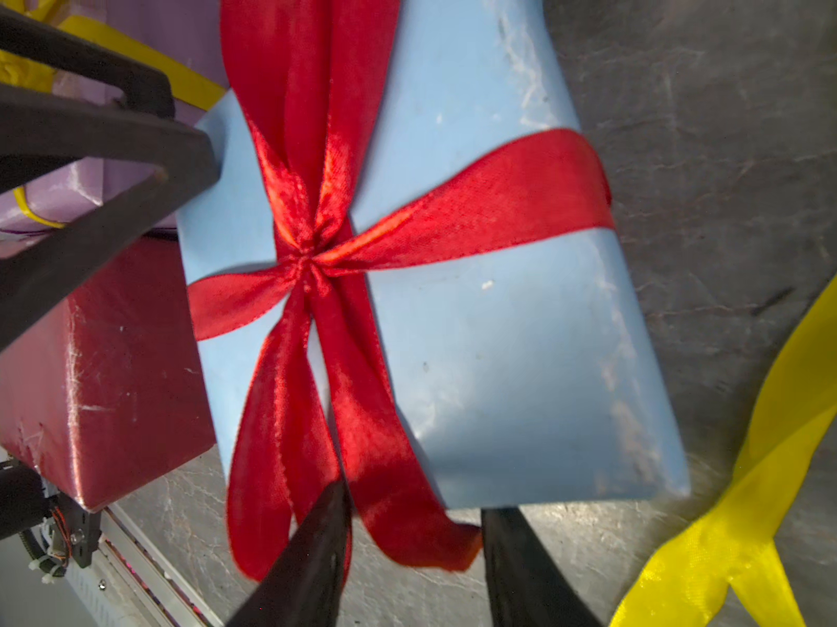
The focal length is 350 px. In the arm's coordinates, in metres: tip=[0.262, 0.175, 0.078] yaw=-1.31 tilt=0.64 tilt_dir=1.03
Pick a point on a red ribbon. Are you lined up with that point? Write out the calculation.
Red ribbon: pixel (305, 50)
Going straight down, the gripper lands at: (413, 505)
Error right in the picture ≈ -0.020 m
Error up in the picture ≈ 0.109 m
Picture right, in the arm's axes = (cos(yaw), sin(yaw)) = (cos(-1.31), sin(-1.31)) = (0.258, -0.966)
Picture up, in the arm's axes = (-sin(yaw), cos(yaw)) = (0.966, 0.258)
Move = error right × picture right + error up × picture up = -0.020 × (0.258, -0.966) + 0.109 × (0.966, 0.258) = (0.100, 0.047) m
Target = tip + move = (0.262, 0.175) + (0.100, 0.047) = (0.362, 0.222) m
Length of the move = √(0.100² + 0.047²) = 0.110 m
Lined up (within 0.02 m)? 0.110 ≥ 0.02, so no
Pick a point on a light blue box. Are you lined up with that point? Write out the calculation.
Light blue box: pixel (532, 401)
Going straight down, the gripper lands at: (413, 505)
Error right in the picture ≈ 0.032 m
Error up in the picture ≈ 0.034 m
Picture right, in the arm's axes = (cos(yaw), sin(yaw)) = (cos(-1.31), sin(-1.31)) = (0.258, -0.966)
Picture up, in the arm's axes = (-sin(yaw), cos(yaw)) = (0.966, 0.258)
Move = error right × picture right + error up × picture up = 0.032 × (0.258, -0.966) + 0.034 × (0.966, 0.258) = (0.041, -0.022) m
Target = tip + move = (0.262, 0.175) + (0.041, -0.022) = (0.303, 0.153) m
Length of the move = √(0.041² + (-0.022)²) = 0.047 m
Lined up (within 0.02 m)? 0.047 ≥ 0.02, so no
